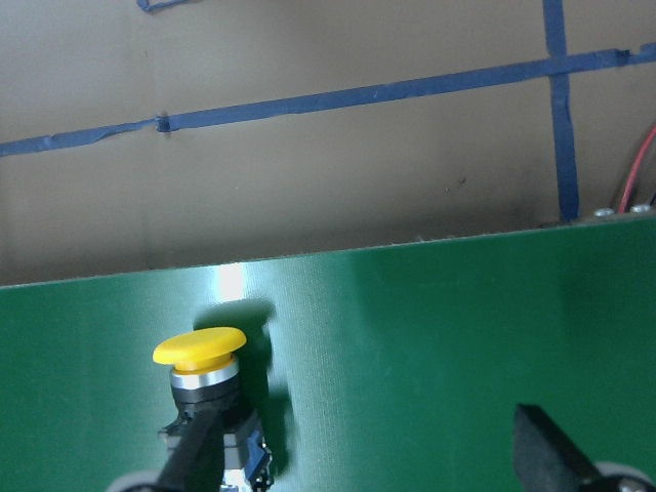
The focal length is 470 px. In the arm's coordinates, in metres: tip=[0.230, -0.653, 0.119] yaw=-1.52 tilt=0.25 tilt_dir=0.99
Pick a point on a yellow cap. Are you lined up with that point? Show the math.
Yellow cap: at (201, 347)
Spot straight below the gripper: (381, 383)
Error right in the picture ≈ -0.075 m
Error up in the picture ≈ 0.019 m
Picture right, in the arm's axes = (cos(yaw), sin(yaw)) = (cos(-1.52), sin(-1.52)) = (0.051, -0.999)
Picture up, in the arm's axes = (-sin(yaw), cos(yaw)) = (0.999, 0.051)
Move = error right × picture right + error up × picture up = -0.075 × (0.051, -0.999) + 0.019 × (0.999, 0.051) = (0.015, 0.076) m
Target = tip + move = (0.230, -0.653) + (0.015, 0.076) = (0.245, -0.577) m
Length of the move = √(0.015² + 0.076²) = 0.077 m
Lined up (within 0.02 m)? 0.077 ≥ 0.02, so no
